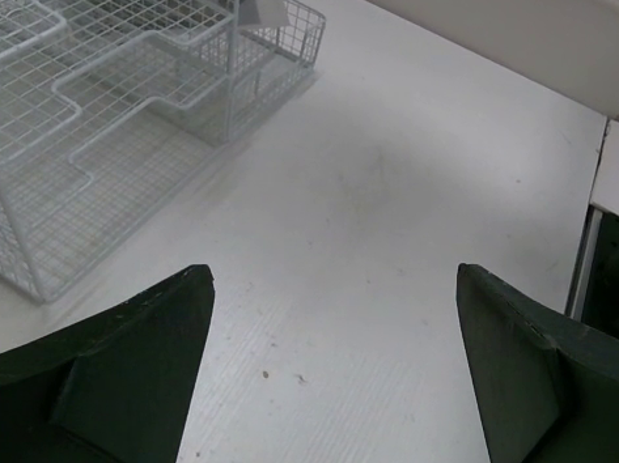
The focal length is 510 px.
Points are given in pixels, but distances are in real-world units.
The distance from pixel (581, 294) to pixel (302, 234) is 28 centimetres.
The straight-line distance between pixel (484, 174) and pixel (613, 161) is 20 centimetres.
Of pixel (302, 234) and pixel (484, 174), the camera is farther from pixel (484, 174).
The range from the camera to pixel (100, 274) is 42 centimetres.
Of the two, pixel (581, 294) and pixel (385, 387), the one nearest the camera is pixel (385, 387).
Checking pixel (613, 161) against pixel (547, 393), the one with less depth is pixel (547, 393).
